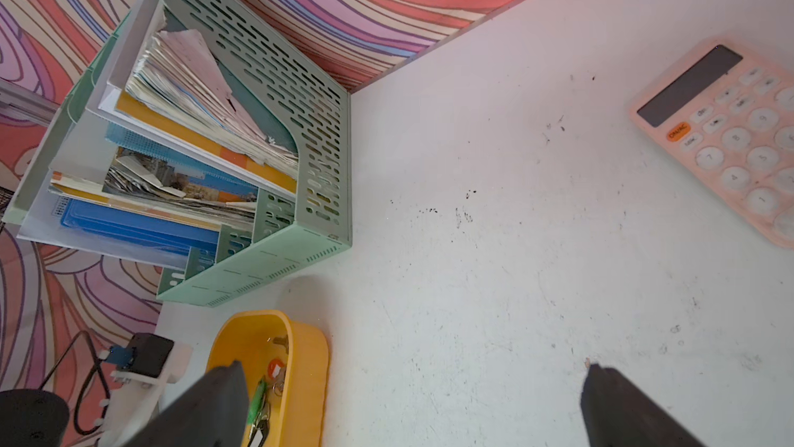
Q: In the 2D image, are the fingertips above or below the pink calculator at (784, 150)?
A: below
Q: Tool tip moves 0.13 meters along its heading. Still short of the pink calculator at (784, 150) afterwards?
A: yes
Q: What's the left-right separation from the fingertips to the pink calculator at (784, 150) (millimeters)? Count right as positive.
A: 247
